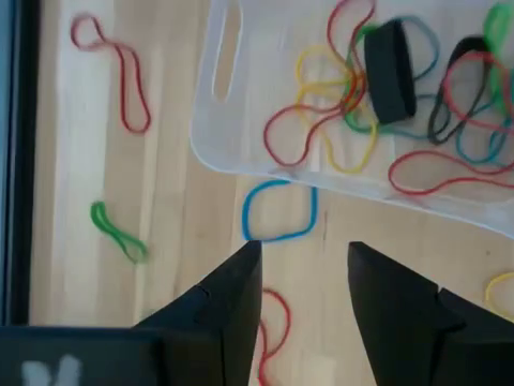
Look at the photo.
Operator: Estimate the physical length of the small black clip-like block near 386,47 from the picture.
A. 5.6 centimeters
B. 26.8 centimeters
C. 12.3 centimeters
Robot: A.
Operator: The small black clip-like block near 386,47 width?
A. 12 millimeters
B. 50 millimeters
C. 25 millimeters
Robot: C.
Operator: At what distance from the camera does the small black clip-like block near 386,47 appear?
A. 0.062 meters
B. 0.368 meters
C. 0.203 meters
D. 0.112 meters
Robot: C.
